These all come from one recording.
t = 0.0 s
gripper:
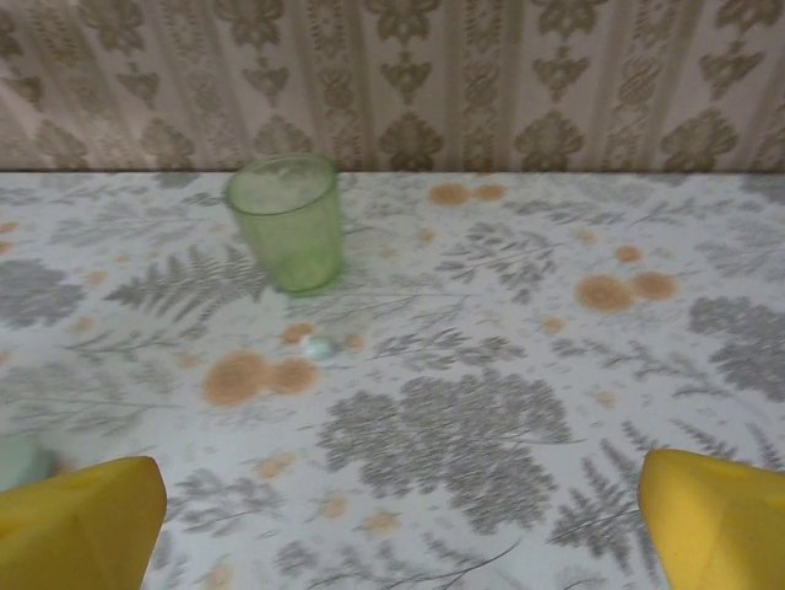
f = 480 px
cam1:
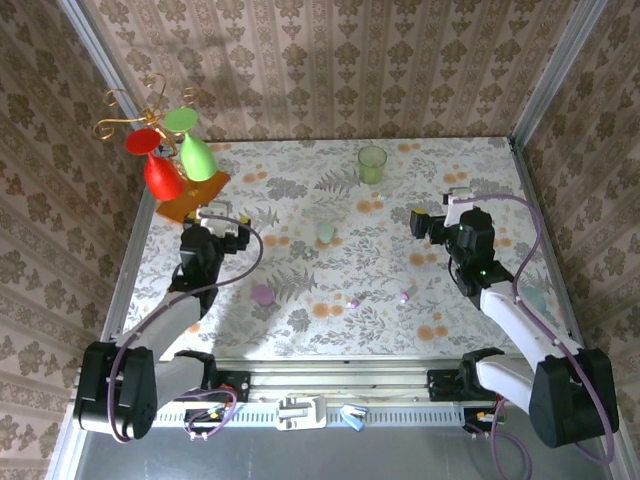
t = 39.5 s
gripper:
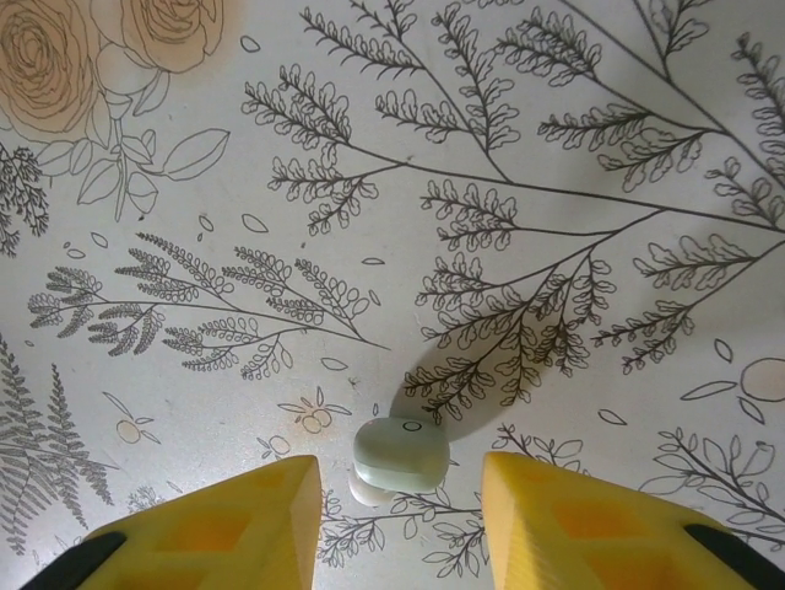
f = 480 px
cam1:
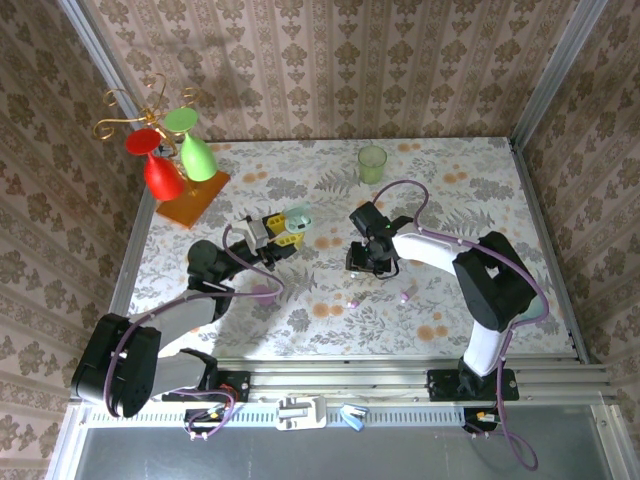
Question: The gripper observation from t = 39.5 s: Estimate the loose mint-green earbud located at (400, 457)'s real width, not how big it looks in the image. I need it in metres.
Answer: 0.021 m.

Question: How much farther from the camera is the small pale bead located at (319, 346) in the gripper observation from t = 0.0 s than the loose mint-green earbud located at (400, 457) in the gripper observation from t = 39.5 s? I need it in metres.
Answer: 0.241 m.

